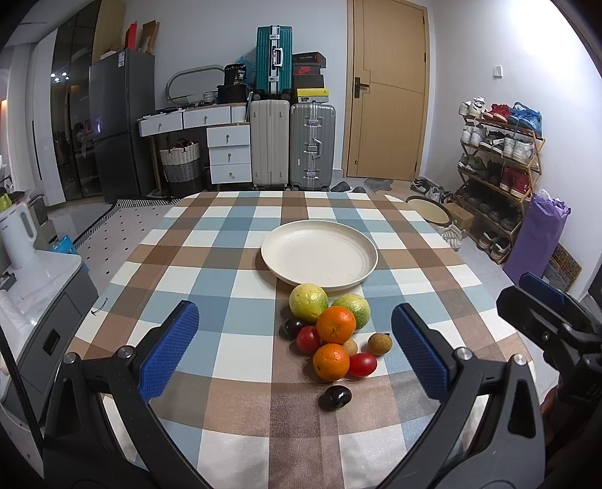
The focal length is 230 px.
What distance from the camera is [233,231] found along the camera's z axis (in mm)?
486

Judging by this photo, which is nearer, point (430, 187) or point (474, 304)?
point (474, 304)

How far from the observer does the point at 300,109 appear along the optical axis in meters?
1.569

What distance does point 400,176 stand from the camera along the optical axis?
2448 millimetres

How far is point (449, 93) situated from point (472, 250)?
5.483 feet

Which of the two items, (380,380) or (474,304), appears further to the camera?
(474,304)

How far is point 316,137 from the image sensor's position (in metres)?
1.673

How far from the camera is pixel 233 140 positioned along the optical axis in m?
1.664

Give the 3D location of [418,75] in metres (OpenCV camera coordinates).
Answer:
(1.361, -1.752, 1.804)

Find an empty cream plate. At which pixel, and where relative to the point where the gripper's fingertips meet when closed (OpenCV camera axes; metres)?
(319, 254), offset (0.046, -0.002, 0.286)

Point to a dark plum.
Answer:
(336, 397)

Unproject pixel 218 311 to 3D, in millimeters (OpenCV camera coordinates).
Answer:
(-105, 104, 297)

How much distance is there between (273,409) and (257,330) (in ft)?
0.357

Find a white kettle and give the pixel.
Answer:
(17, 233)

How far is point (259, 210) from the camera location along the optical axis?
1.893ft

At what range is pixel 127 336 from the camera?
0.234 m

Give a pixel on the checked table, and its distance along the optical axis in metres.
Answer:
[211, 263], 0.388 metres

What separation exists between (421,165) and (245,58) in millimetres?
2214

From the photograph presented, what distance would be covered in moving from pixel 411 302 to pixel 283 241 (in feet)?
0.836

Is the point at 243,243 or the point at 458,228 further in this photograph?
the point at 458,228

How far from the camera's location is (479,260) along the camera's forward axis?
1.133 metres
